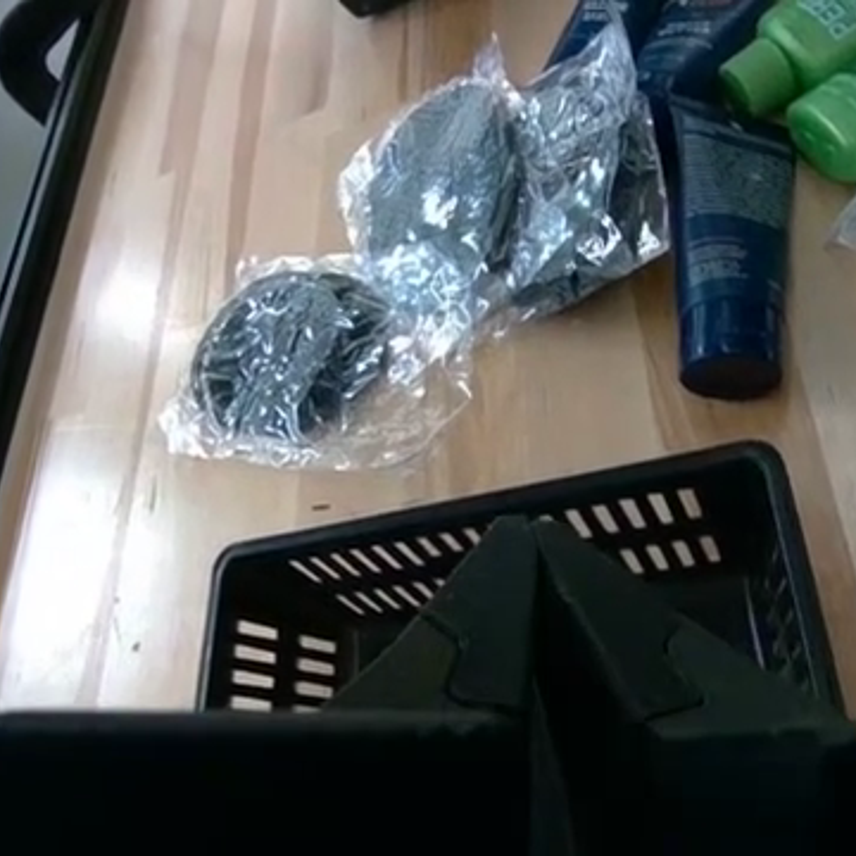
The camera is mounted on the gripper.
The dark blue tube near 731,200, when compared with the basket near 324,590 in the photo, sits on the right.
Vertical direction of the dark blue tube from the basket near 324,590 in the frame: up
